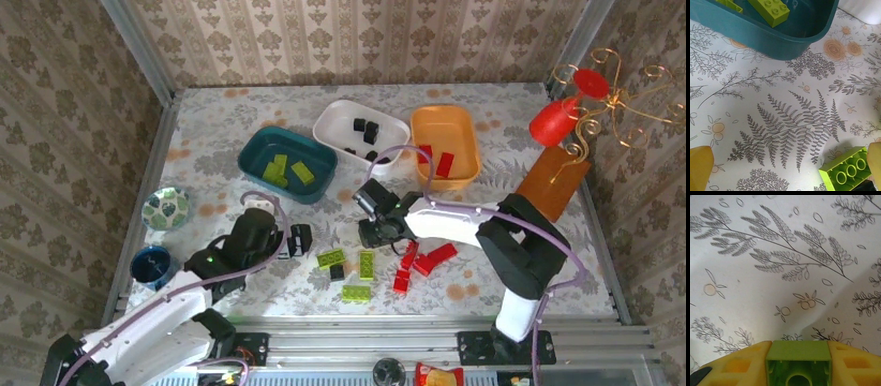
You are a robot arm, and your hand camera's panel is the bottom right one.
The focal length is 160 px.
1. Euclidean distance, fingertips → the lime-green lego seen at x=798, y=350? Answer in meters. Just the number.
0.013
